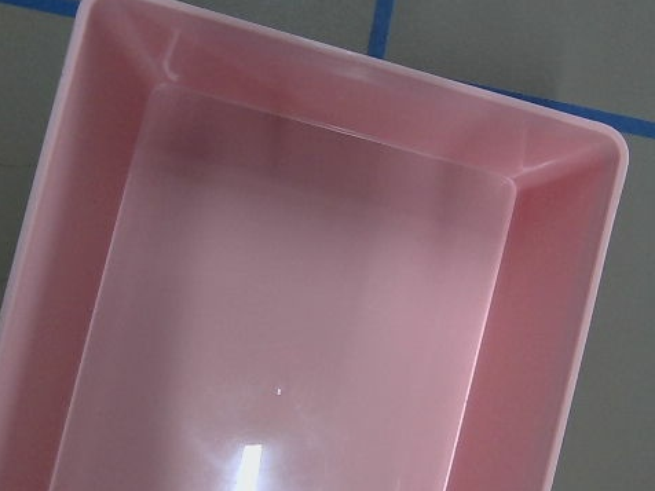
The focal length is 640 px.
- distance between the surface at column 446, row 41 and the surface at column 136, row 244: 218 mm
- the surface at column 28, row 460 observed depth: 317 mm
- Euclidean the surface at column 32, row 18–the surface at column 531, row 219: 303 mm
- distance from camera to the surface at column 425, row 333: 379 mm
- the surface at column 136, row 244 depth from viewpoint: 366 mm
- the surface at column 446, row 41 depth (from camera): 386 mm
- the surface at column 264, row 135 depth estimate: 374 mm
